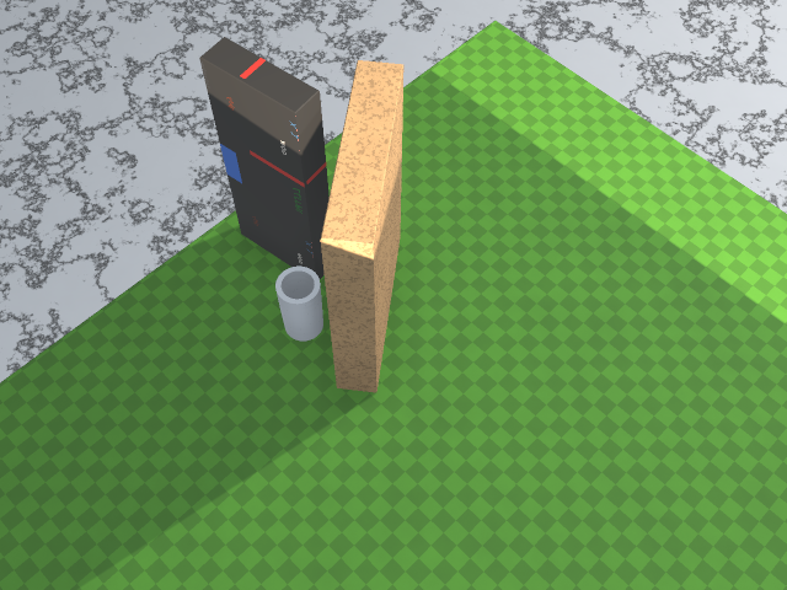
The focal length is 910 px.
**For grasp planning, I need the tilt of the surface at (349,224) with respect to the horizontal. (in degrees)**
0

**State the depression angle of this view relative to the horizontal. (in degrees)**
59

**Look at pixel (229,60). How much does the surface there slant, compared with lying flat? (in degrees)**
0

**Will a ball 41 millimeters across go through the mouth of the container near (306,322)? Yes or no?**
no

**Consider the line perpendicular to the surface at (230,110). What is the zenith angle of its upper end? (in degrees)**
90

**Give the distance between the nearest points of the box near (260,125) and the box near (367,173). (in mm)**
22

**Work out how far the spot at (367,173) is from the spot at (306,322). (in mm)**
205

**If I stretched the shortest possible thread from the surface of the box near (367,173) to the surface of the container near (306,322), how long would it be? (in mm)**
21

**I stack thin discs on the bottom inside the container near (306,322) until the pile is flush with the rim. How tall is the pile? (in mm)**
66

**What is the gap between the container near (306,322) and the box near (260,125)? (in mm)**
26

